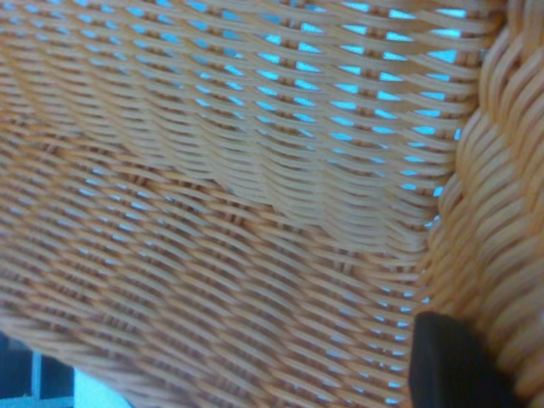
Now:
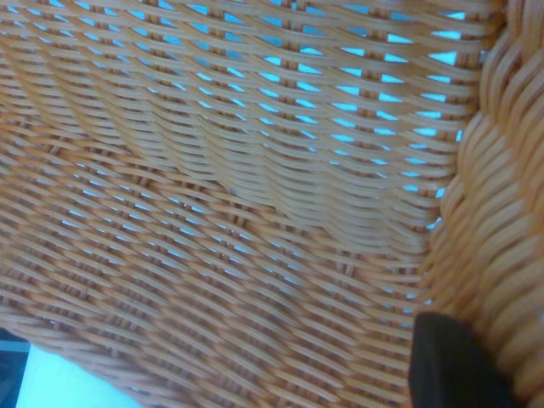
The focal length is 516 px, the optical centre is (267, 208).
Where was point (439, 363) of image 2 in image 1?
on the gripper
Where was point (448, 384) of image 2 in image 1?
on the gripper
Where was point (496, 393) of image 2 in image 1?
on the gripper
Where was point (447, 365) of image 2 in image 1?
on the gripper
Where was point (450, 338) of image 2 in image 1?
on the gripper
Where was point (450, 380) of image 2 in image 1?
on the gripper
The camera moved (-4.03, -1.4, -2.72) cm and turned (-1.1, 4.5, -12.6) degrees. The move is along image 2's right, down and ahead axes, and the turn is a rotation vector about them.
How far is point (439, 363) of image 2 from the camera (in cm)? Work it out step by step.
In image 1: it moves with the camera, so can't triangulate
Depth by eye ≈ 9.8 cm
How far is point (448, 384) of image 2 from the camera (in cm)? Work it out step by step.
In image 1: it moves with the camera, so can't triangulate
Depth by eye ≈ 9.0 cm
